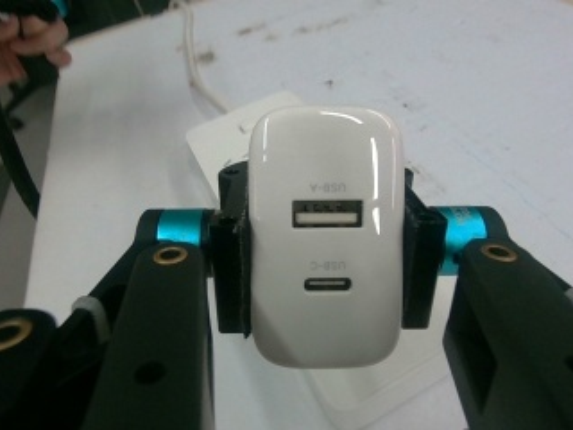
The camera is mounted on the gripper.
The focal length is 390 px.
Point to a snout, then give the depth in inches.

The camera can't see the snout from here.

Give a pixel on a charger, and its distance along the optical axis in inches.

(323, 233), 3.5 in

